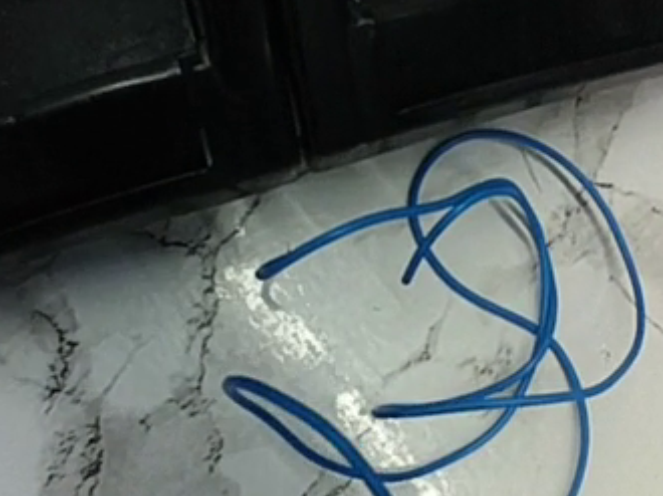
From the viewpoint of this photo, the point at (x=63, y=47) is 150 mm away.
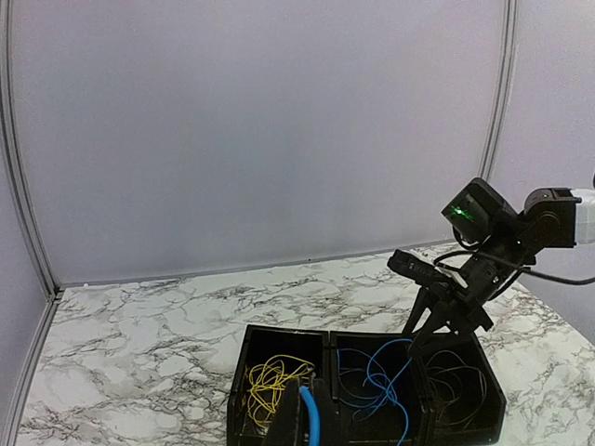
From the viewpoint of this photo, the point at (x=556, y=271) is 636 mm away.
